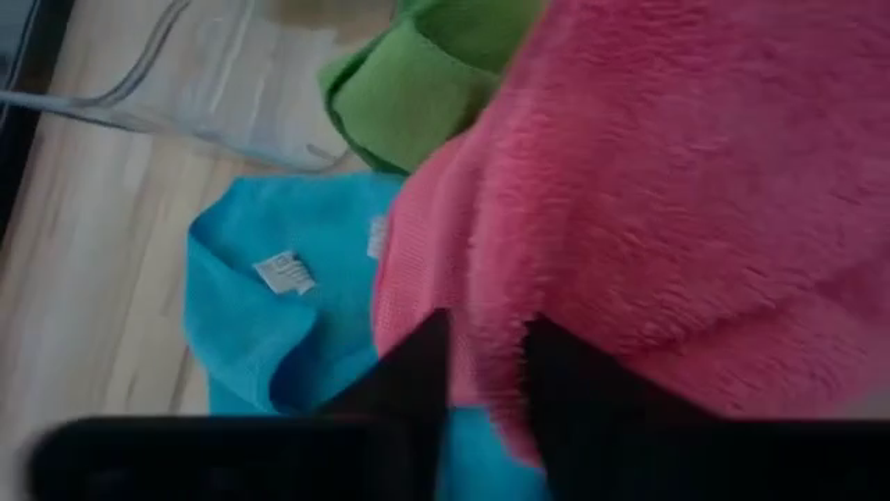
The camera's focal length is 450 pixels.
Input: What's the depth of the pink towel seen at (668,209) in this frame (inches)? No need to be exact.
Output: 4 in.
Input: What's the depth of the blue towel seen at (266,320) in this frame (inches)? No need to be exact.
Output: 8 in.
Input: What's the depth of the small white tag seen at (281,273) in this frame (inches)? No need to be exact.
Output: 8 in.
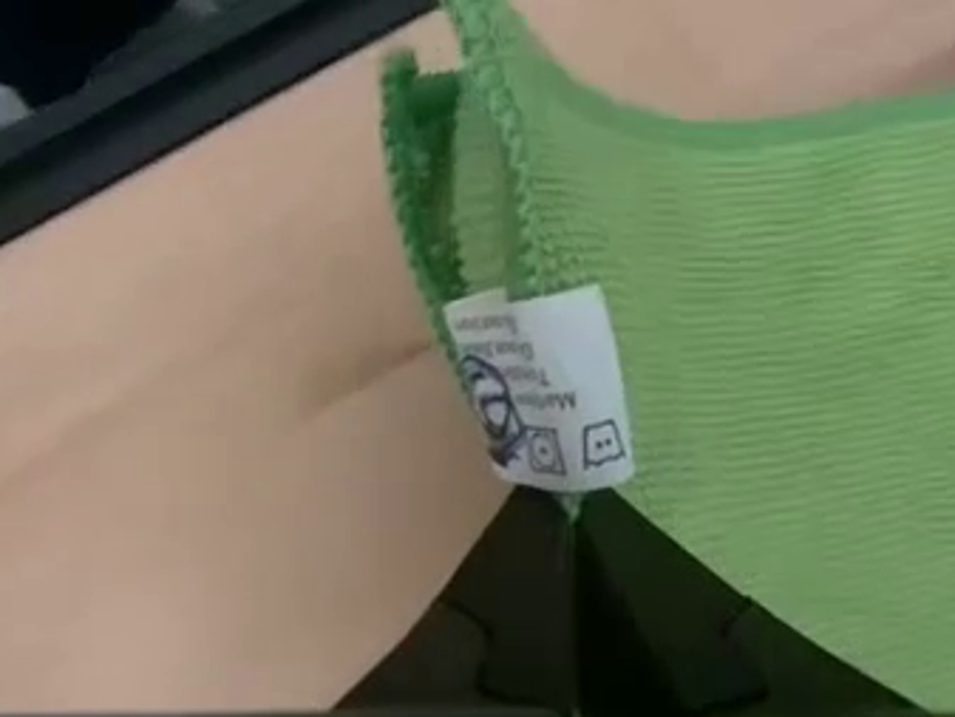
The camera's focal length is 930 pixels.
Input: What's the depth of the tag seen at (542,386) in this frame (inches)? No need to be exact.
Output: 4 in.
